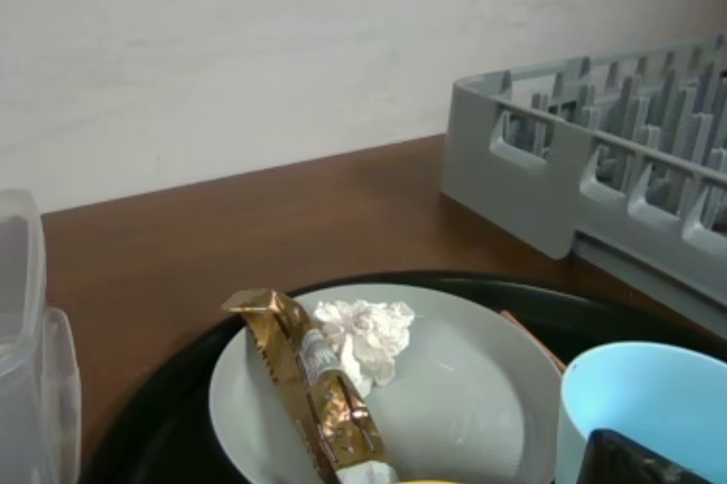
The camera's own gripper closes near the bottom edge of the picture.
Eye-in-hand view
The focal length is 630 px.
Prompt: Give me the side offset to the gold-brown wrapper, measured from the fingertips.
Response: right by 2.4 centimeters

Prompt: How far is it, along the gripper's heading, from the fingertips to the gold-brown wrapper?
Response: 16.7 centimeters

